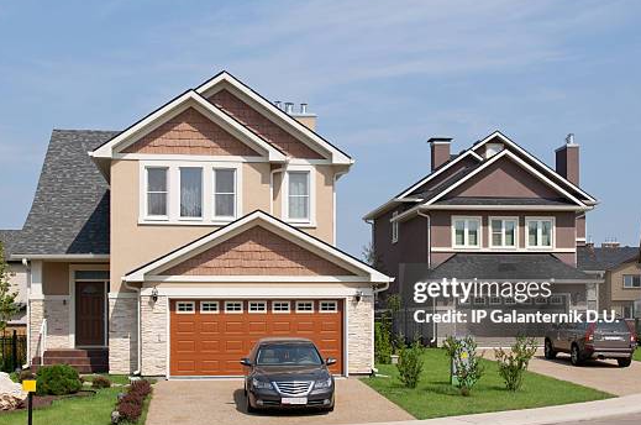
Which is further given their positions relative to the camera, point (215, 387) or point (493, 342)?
point (493, 342)

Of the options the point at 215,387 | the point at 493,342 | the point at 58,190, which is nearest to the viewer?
the point at 215,387

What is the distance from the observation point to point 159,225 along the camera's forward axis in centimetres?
2949

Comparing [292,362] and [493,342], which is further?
[493,342]

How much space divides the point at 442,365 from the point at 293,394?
12608 millimetres

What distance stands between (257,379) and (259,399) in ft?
1.60

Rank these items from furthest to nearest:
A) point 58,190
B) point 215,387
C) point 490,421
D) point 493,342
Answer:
point 493,342
point 58,190
point 215,387
point 490,421

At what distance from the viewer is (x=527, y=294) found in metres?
42.3

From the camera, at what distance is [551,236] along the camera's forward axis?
4451 cm

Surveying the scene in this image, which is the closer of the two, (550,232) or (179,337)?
(179,337)

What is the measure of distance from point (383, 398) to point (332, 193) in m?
9.86

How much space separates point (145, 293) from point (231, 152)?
5257 millimetres

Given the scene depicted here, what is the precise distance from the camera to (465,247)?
4408cm

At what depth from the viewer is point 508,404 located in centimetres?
2234

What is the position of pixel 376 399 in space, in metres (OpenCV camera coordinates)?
(1.34, 4.51, 23.39)

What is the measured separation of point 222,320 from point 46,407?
740cm

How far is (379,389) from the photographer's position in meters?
25.2

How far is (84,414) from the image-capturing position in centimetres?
2074

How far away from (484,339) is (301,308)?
15645 mm

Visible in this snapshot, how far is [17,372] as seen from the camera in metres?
25.3

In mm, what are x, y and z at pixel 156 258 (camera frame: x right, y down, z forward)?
(-4939, 1393, 29269)

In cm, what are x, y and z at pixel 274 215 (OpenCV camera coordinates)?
(-146, 10, 3100)

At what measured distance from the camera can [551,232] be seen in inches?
1752
